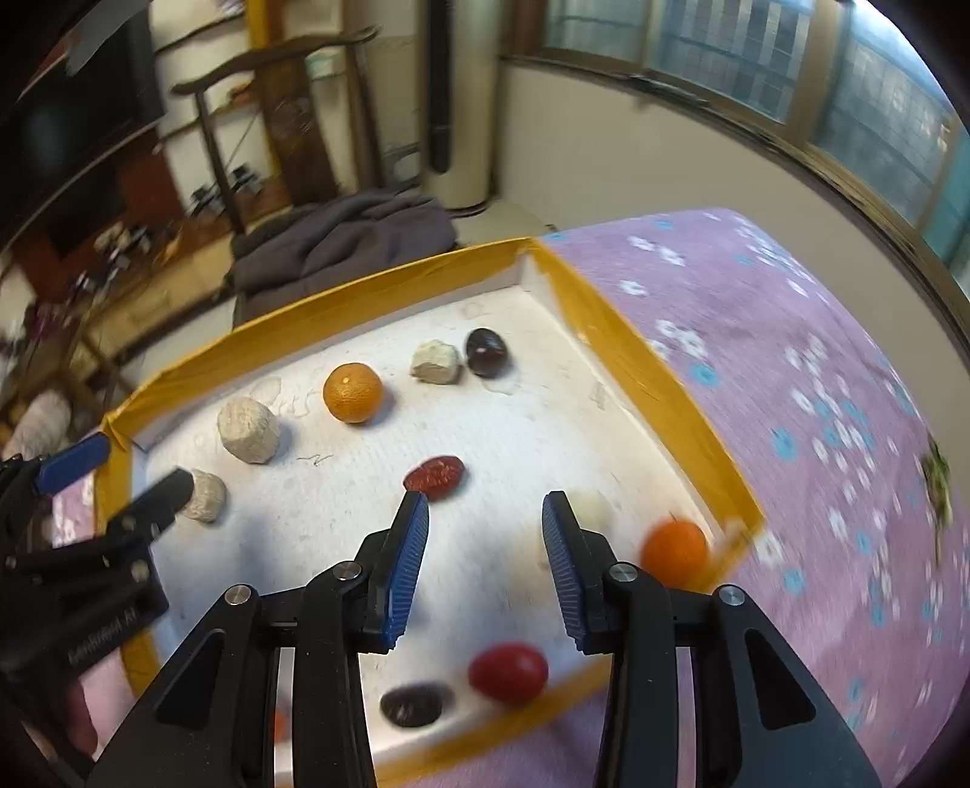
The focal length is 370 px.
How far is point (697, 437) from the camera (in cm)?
17.1
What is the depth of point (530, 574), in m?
0.16
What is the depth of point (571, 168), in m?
1.34
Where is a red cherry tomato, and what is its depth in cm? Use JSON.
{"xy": [508, 673], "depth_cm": 11.7}
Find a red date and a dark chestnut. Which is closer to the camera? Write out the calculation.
Red date: at (434, 476), depth ~ 17.1 cm
Dark chestnut: at (488, 361), depth ~ 20.7 cm
Comparison: 17.1 < 20.7
Closer: red date
